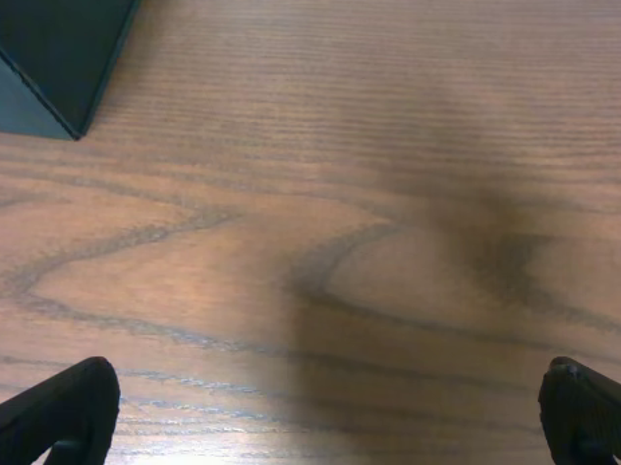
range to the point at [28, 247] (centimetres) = 21.9
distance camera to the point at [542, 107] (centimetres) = 24.5
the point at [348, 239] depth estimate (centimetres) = 21.8
